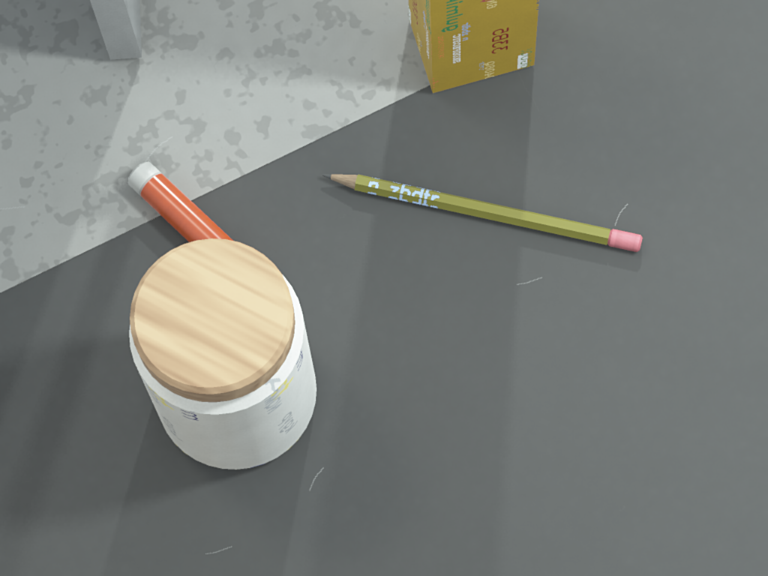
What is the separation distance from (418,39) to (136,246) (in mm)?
153

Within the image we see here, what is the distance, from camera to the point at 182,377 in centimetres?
84.6

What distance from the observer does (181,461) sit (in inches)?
37.31

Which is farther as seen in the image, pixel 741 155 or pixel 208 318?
pixel 741 155

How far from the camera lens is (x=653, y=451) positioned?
94.3 cm

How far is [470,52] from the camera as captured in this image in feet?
3.18

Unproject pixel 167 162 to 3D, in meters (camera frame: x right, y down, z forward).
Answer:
(-0.095, -0.055, 0.992)

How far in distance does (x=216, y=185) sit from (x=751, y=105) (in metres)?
0.24

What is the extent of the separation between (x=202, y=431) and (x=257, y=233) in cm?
12.3

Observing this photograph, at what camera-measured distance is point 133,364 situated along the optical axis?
96.3 centimetres

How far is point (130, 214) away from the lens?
3.230 feet

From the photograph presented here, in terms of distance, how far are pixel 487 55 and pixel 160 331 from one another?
8.42 inches

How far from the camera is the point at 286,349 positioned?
0.85m

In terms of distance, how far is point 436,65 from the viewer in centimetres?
97.2

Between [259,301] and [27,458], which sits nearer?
[259,301]

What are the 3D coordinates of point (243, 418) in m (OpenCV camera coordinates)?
(-0.054, 0.050, 0.873)

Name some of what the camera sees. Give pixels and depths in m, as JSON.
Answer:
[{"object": "jar", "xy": [223, 353], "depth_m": 0.849}]
